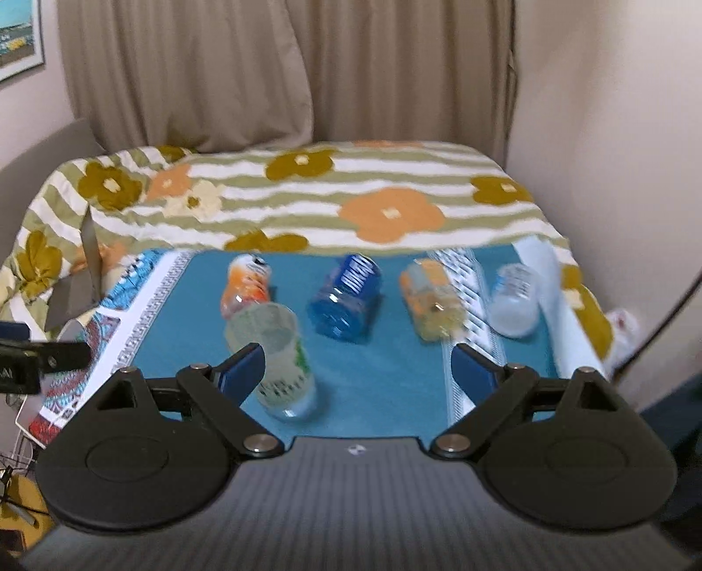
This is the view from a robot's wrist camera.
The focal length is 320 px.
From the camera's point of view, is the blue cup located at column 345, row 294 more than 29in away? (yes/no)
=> no
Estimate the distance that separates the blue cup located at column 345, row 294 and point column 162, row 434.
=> 295mm
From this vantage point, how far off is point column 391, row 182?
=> 1027mm
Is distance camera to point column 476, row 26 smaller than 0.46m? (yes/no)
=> no
